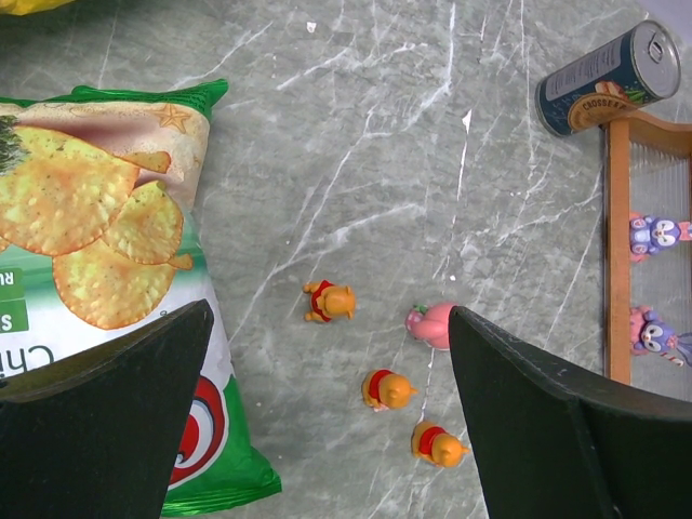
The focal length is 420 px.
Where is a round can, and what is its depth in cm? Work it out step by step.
Location: (628, 75)
Edges: (590, 52), (624, 111)
Size in the image = sqrt((624 - 590)^2 + (111 - 52)^2) = 68 px
Real size: about 6.7 cm
Depth = focal length * real size / size in the image = 420 * 6.7 / 68 = 41.4 cm
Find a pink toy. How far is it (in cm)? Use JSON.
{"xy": [426, 323], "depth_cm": 33.9}
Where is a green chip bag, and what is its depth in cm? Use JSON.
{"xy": [102, 256], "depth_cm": 20.3}
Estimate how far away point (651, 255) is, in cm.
53.6
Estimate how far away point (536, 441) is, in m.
0.080
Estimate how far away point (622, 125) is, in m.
0.493
